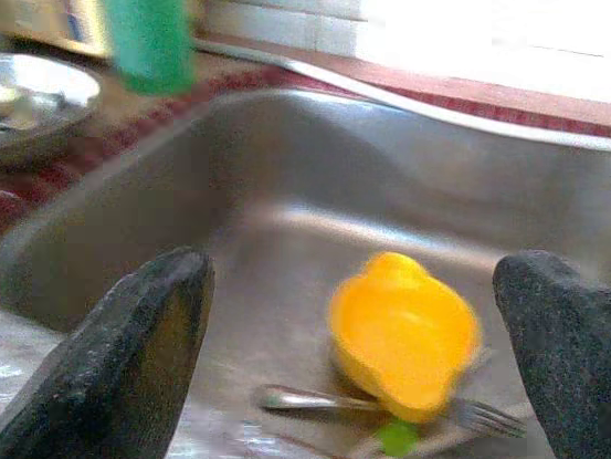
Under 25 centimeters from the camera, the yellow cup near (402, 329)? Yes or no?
No.
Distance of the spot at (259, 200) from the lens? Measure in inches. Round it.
18 inches.
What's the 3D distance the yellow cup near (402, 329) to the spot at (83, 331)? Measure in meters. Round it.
0.30 meters.
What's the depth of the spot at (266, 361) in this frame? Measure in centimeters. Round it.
35 centimeters.
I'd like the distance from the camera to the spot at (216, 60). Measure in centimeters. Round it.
43 centimeters.
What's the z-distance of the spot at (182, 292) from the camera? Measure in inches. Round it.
3 inches.
